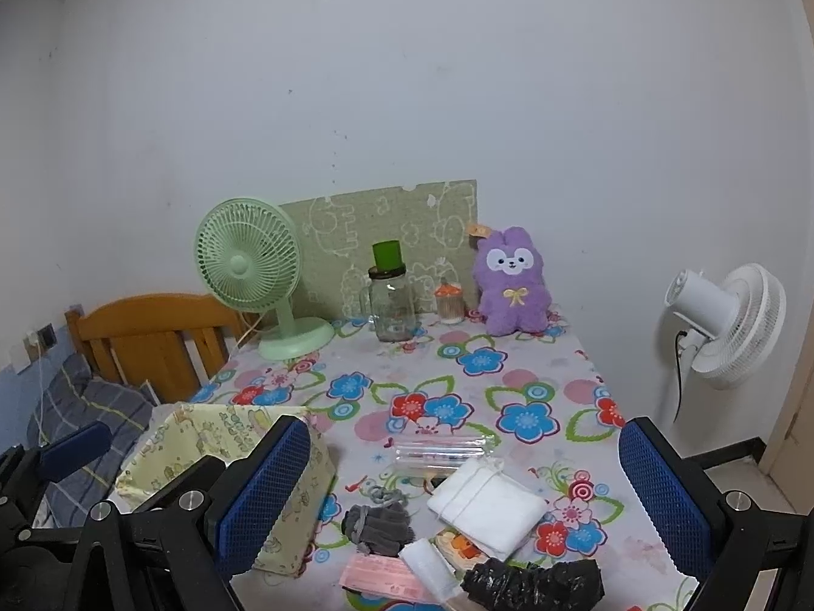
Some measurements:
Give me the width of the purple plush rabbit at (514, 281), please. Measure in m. 0.130 meters
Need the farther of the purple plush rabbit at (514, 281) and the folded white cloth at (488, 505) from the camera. the purple plush rabbit
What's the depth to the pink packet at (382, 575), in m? 0.260 meters
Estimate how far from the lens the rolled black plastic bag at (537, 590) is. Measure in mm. 218 millimeters
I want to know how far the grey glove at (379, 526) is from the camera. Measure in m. 0.291 meters
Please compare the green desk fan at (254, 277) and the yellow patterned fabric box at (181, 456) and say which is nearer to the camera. the yellow patterned fabric box
